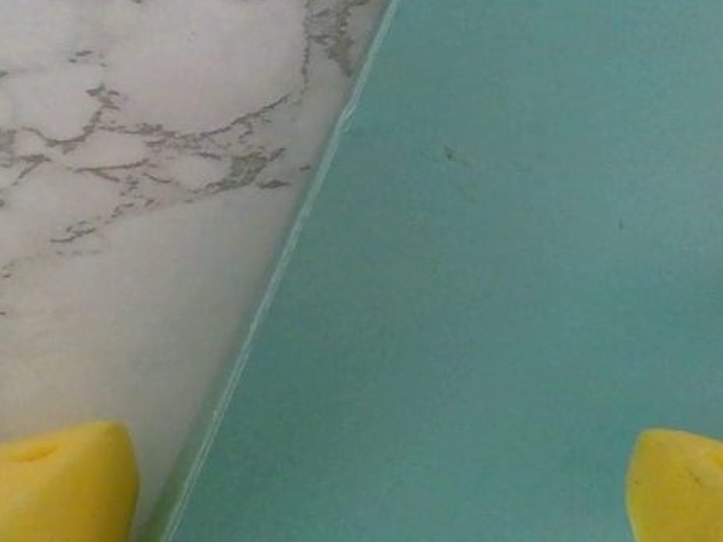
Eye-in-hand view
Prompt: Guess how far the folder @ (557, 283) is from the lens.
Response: 154 millimetres

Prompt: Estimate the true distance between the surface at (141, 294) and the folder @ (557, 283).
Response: 98 millimetres

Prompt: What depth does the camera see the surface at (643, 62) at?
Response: 181 millimetres

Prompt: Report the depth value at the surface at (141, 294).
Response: 101 millimetres

